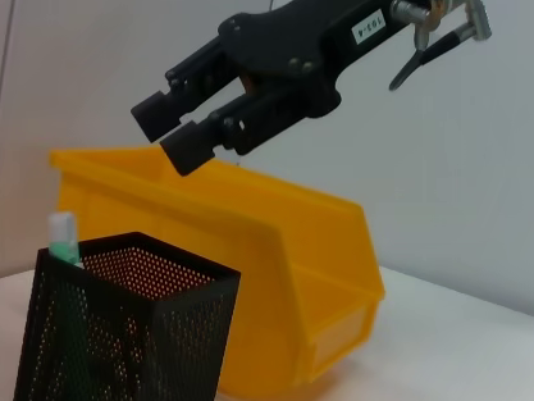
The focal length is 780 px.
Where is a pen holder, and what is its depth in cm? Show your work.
Pixel: (126, 340)
Edge pixels: (23, 340), (219, 372)
Size in pixels = √((219 − 23)² + (372 − 340)²) = 199 px
Real size ≈ 9.5 cm
Distance = focal length × real size / size in pixels = 780 × 9.5 / 199 = 37.2 cm
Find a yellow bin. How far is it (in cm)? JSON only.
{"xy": [284, 327], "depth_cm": 46.2}
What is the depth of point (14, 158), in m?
0.59
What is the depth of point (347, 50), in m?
0.38
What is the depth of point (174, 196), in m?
0.48
